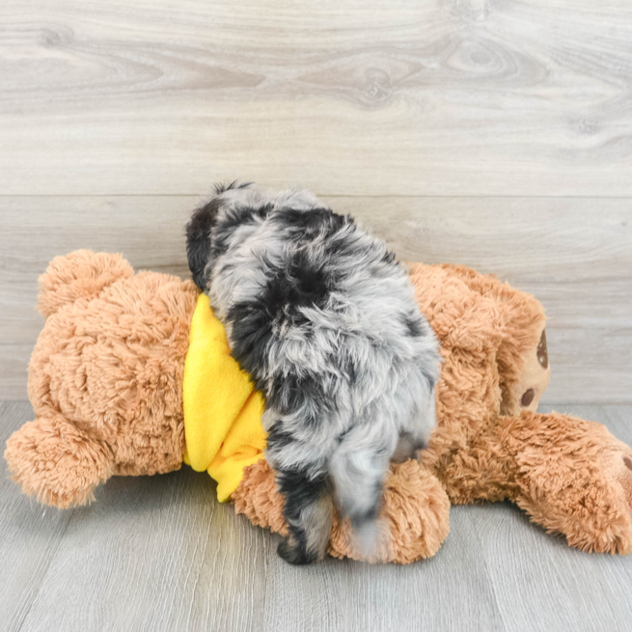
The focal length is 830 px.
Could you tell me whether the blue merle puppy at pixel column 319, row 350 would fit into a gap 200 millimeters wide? yes
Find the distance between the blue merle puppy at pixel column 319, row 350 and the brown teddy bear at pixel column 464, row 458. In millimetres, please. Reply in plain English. The distance from the blue merle puppy at pixel column 319, row 350 to the brown teddy bear at pixel column 464, row 458 is 200 millimeters.
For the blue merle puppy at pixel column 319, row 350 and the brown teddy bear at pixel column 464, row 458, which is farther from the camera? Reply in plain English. Measured from the camera, the farther of the blue merle puppy at pixel column 319, row 350 and the brown teddy bear at pixel column 464, row 458 is the brown teddy bear.
